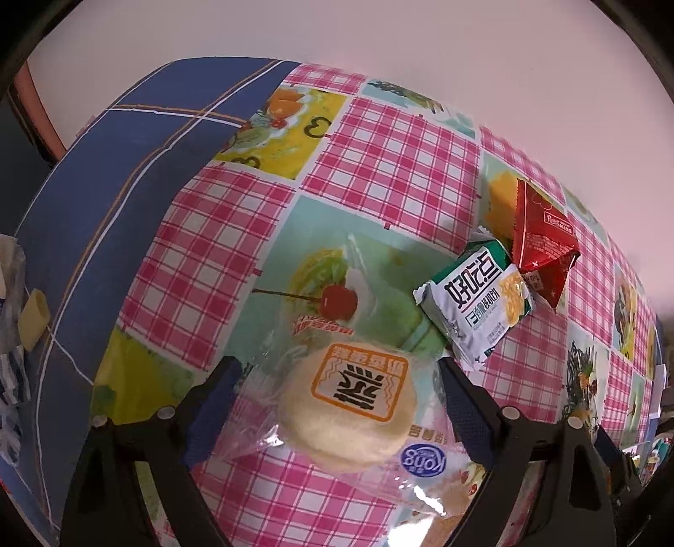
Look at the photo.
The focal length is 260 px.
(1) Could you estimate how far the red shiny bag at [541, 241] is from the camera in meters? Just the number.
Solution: 0.125
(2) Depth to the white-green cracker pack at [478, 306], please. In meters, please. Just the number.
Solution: 0.124
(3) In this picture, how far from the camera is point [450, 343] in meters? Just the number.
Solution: 0.135
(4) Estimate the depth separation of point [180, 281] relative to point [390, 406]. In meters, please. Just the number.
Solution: 0.052
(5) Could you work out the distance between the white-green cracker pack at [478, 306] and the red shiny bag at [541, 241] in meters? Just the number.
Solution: 0.068
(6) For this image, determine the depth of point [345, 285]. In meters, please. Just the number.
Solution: 0.146
